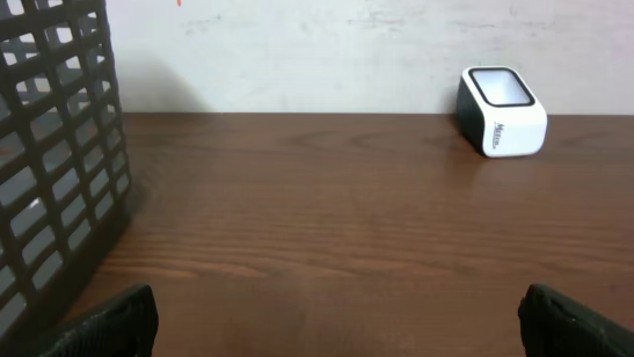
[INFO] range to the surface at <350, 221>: 382 millimetres
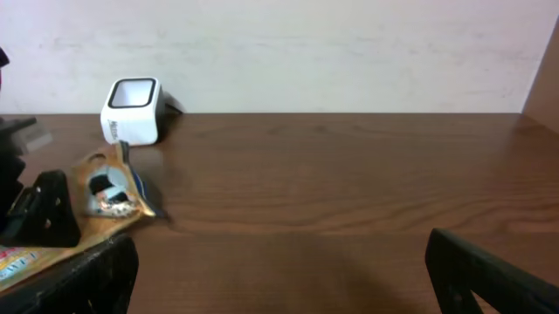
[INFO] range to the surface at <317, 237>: 308 millimetres
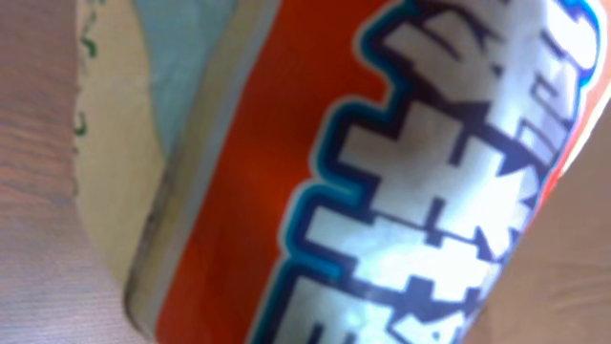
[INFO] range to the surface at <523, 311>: 760 millimetres
